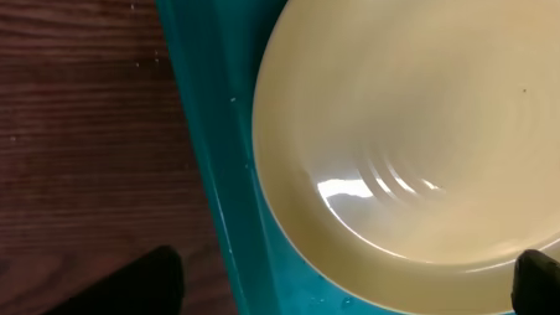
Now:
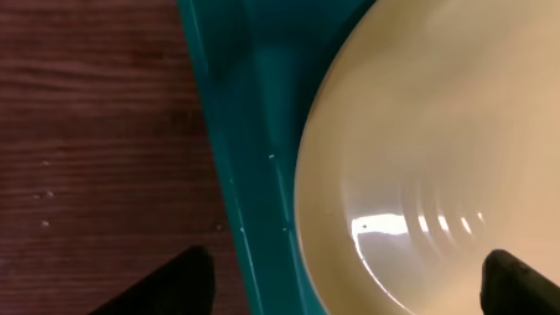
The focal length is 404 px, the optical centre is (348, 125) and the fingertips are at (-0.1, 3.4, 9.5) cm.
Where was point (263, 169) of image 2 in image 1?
[225, 111]
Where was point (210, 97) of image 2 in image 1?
[175, 43]
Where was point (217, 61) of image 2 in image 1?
[181, 10]
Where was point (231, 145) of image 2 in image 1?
[195, 87]
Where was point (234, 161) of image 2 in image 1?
[199, 102]
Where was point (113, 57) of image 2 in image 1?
[83, 6]
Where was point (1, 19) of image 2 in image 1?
out of view
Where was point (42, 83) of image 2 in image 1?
[14, 30]
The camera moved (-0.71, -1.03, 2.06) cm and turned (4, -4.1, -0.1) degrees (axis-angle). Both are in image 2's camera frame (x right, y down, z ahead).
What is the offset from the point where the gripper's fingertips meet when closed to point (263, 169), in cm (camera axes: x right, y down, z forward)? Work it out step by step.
Match in image 1: (225, 111)
Lens distortion: small
Corrected for the turn = (225, 111) rotated by (-4, 4.1, 0.1) degrees = (256, 139)
Shift in y = 139 - 169 = -30 px
Pixels from centre = 139 - 125 = 14 px
Depth = (focal length × move down - pixels from centre × move ahead) / shift = (404 × (-1.03) - 14 × 2.06) / (-30) = (-416.12 - 28.84) / (-30) = -444.96 / (-30) = 14.8 cm
Right of the camera = (x - centre x) × depth / focal length = (263 - 348) × 14.8 / 404 = -3.1 cm
Down from the camera = (y - centre y) × depth / focal length = (169 - 125) × 14.8 / 404 = 1.6 cm
Offset = (right, down, depth) - fingertips = (-3.1, 1.6, 14.8) - (-0.1, 3.4, 9.5) = (-3.0, -1.8, 5.3) cm
Between the fingers? no
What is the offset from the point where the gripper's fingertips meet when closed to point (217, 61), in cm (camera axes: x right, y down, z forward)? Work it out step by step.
Match in image 1: (181, 10)
Lens distortion: small
Corrected for the turn = (181, 10) rotated by (-4, 4.1, 0.1) degrees = (217, 42)
Shift in y = 42 - 61 = -19 px
Pixels from centre = 42 - 125 = -83 px
Depth = (focal length × move down - pixels from centre × move ahead) / shift = (404 × (-1.03) - (-83) × 2.06) / (-19) = (-416.12 - (-170.98)) / (-19) = -245.14 / (-19) = 12.9 cm
Right of the camera = (x - centre x) × depth / focal length = (217 - 348) × 12.9 / 404 = -4.2 cm
Down from the camera = (y - centre y) × depth / focal length = (61 - 125) × 12.9 / 404 = -2.0 cm
Offset = (right, down, depth) - fingertips = (-4.2, -2.0, 12.9) - (-0.1, 3.4, 9.5) = (-4.1, -5.4, 3.4) cm
Between the fingers? no
